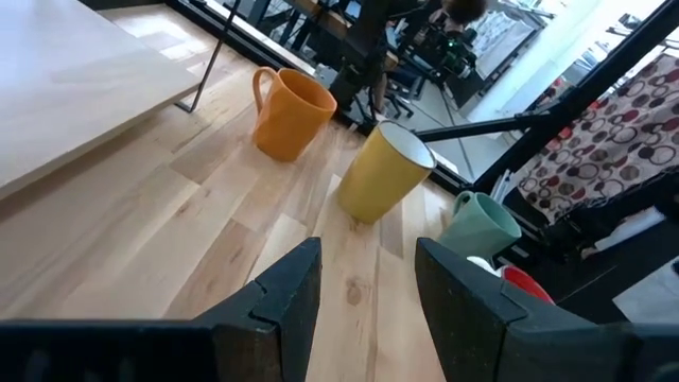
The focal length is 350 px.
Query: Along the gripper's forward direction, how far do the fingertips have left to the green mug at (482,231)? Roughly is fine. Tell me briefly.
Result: I'd say 349 mm.
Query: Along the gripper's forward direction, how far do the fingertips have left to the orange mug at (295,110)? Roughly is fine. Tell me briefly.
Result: I'd say 335 mm.
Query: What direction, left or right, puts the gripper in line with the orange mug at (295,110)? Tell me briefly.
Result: left
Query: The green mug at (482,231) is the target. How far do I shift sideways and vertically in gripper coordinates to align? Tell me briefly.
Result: It's 190 mm to the right and 163 mm down.
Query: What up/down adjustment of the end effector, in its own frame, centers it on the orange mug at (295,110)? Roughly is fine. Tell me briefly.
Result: The orange mug at (295,110) is 7 mm up.
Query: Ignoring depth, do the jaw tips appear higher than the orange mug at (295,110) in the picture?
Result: No.
